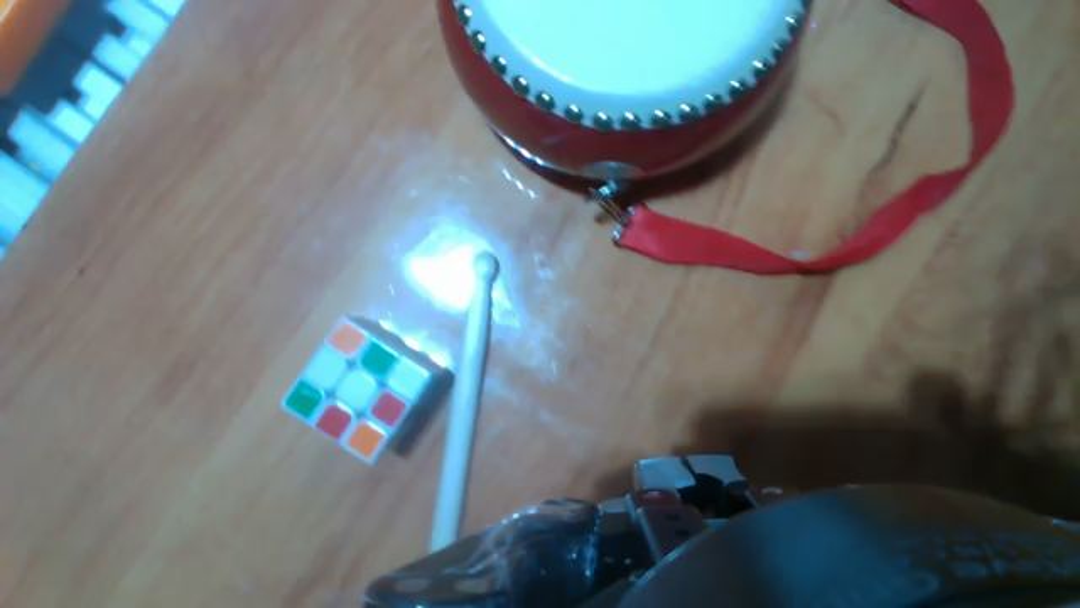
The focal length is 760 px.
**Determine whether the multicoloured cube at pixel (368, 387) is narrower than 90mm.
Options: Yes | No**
Yes

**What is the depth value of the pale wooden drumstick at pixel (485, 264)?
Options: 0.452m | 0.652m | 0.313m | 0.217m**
0.452m

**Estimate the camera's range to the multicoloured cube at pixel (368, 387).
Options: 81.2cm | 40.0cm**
40.0cm

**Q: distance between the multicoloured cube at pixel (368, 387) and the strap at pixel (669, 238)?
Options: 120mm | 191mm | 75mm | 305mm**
191mm

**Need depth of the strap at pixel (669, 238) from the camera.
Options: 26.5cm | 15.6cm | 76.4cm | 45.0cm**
45.0cm

